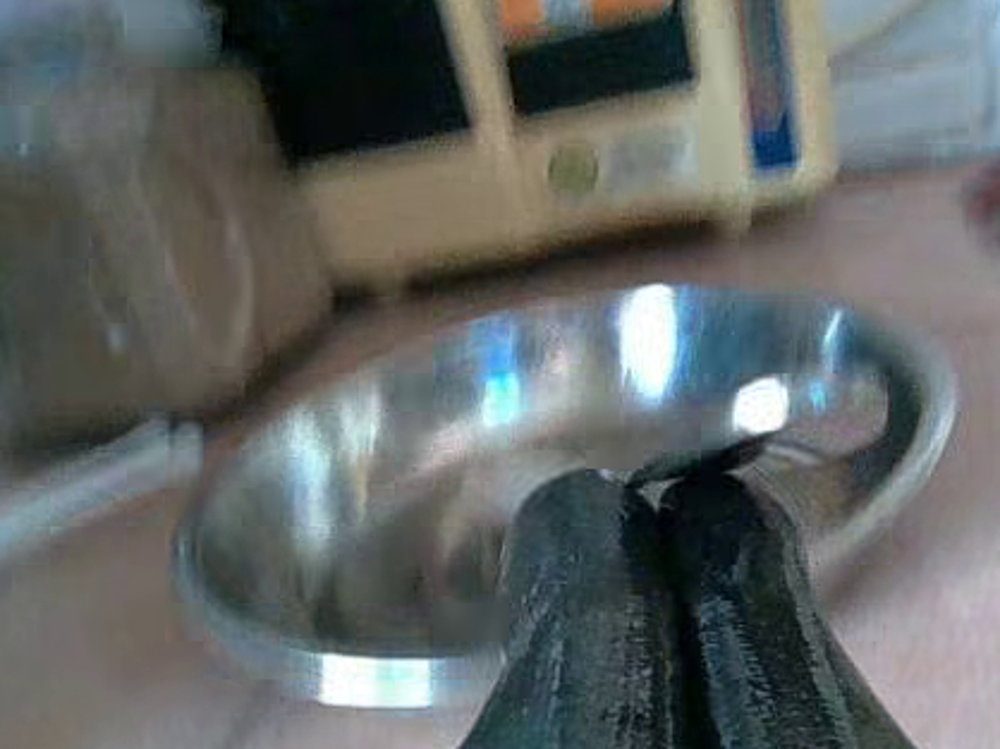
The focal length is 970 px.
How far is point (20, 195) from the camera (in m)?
0.286
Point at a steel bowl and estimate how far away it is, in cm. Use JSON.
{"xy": [338, 549], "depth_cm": 21.6}
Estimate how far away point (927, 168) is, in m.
0.442
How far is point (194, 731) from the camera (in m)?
0.192
